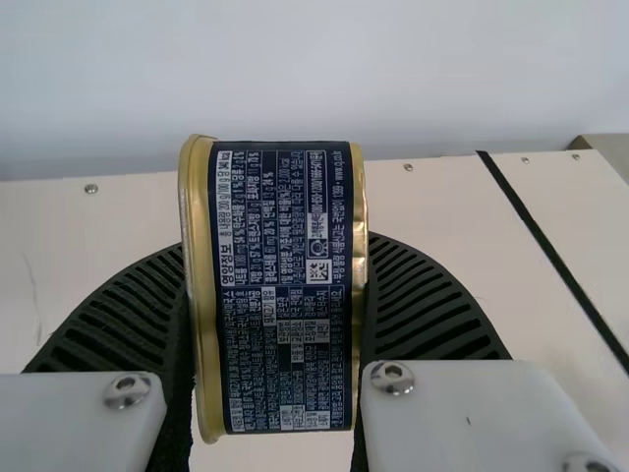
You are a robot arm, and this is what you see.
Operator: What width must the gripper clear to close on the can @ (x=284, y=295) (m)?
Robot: 0.046
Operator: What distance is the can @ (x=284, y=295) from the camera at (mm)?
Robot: 100
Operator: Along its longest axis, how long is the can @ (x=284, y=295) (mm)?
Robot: 80
